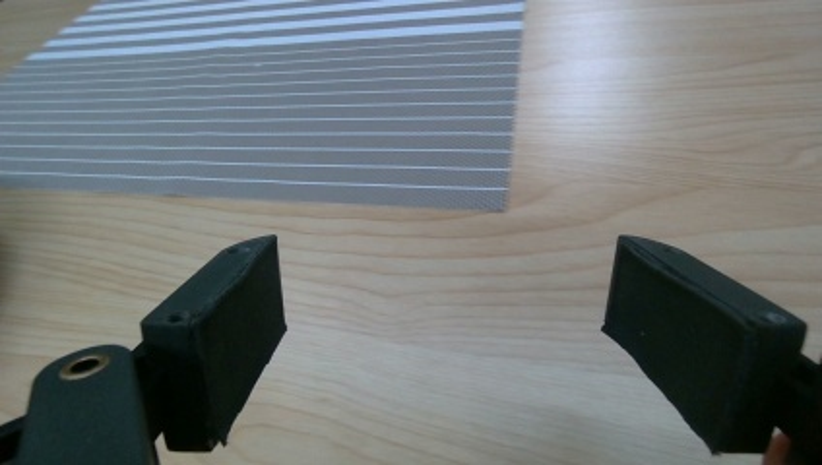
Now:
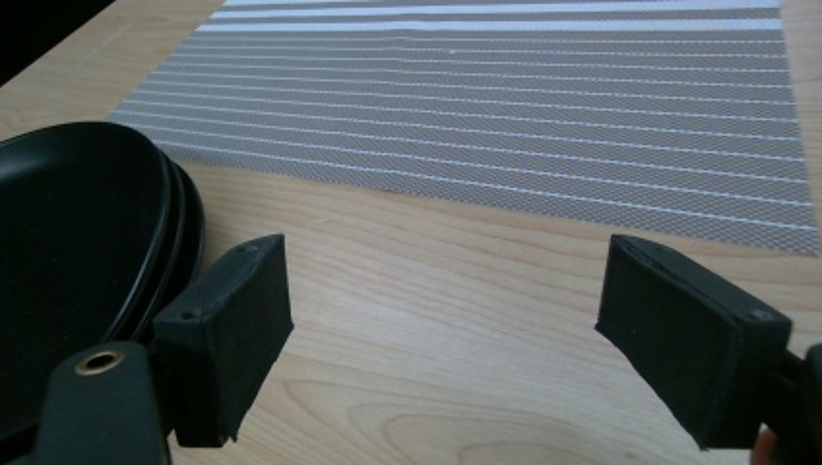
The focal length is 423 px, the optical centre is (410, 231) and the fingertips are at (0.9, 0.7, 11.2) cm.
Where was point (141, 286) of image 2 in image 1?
out of view
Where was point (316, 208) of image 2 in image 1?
[105, 218]
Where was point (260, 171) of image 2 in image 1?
[57, 189]
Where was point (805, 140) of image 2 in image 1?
[519, 117]
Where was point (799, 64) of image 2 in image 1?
[529, 57]
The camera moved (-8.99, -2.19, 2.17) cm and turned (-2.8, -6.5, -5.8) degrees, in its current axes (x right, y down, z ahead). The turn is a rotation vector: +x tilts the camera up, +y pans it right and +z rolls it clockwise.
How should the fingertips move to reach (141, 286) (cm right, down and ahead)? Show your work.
In image 1: out of view, so can't triangulate
Estimated depth ≈ 16.1 cm
Right of the camera = (x - centre x) × depth / focal length = (141 - 410) × 16.1 / 423 = -10.2 cm
Down from the camera = (y - centre y) × depth / focal length = (286 - 231) × 16.1 / 423 = 2.1 cm
From the fingertips = (right, down, depth) - fingertips = (-10.2, 2.1, 16.1) - (0.9, 0.7, 11.2) = (-11.1, 1.4, 4.9) cm
Between the fingers? no
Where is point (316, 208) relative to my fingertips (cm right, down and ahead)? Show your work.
In image 1: (105, 218)
Lens distortion: small
Without the rotation = (105, 218) rotated by (2.8, 6.5, 5.8) degrees = (175, 172)
Shift in x = 175 - 316 = -141 px
Pixels from centre = 175 - 410 = -235 px
Depth = (focal length × move right - pixels from centre × move ahead) / shift = (423 × (-8.99) - (-235) × 2.17) / (-141) = (-3802.77 - (-509.95)) / (-141) = -3292.82 / (-141) = 23.4 cm
Right of the camera = (x - centre x) × depth / focal length = (316 - 410) × 23.4 / 423 = -5.2 cm
Down from the camera = (y - centre y) × depth / focal length = (208 - 231) × 23.4 / 423 = -1.3 cm
From the fingertips = (right, down, depth) - fingertips = (-5.2, -1.3, 23.4) - (0.9, 0.7, 11.2) = (-6.1, -2.0, 12.2) cm
Between the fingers? no
